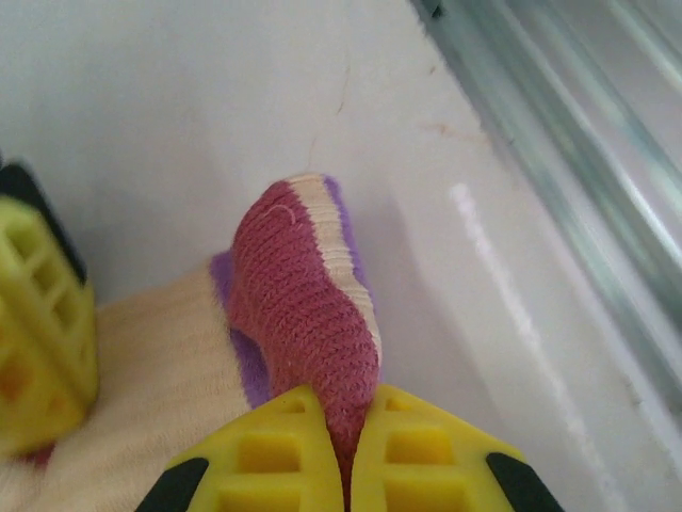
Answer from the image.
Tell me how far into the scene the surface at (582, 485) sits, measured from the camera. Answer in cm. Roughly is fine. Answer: approximately 11 cm
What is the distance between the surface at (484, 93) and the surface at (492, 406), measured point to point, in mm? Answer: approximately 112 mm
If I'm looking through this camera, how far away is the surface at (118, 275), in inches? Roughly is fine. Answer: approximately 6 in
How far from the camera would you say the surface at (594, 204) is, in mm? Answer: approximately 138 mm
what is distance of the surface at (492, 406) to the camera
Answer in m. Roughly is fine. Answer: approximately 0.12 m
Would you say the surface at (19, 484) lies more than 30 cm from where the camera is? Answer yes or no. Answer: no
